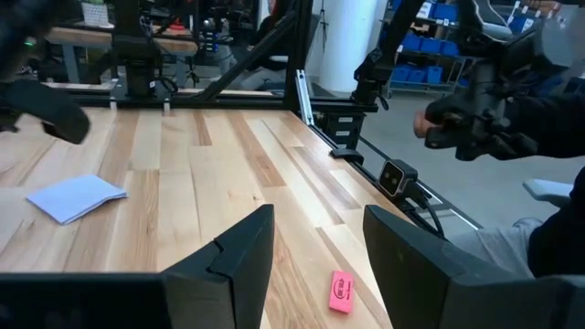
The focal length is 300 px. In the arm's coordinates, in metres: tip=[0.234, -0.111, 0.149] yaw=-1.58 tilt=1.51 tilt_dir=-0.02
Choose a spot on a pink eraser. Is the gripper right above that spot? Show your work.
Pink eraser: at (342, 283)
Going straight down, the gripper lands: below the image
Error right in the image: about 0.055 m
Error up in the image: about 0.119 m
Image right, in the arm's axes = (cos(yaw), sin(yaw)) = (cos(-1.58), sin(-1.58)) = (-0.009, -1.000)
Image up, in the arm's axes = (-sin(yaw), cos(yaw)) = (1.000, -0.009)
Move = error right * image right + error up * image up = 0.055 * (-0.009, -1.000) + 0.119 * (1.000, -0.009) = (0.119, -0.056) m
Target = tip + move = (0.234, -0.111) + (0.119, -0.056) = (0.353, -0.167) m
Distance to move = sqrt(0.119^2 + (-0.056)^2) = 0.132 m
Lined up (within 0.02 m)? 0.132 >= 0.02, so no
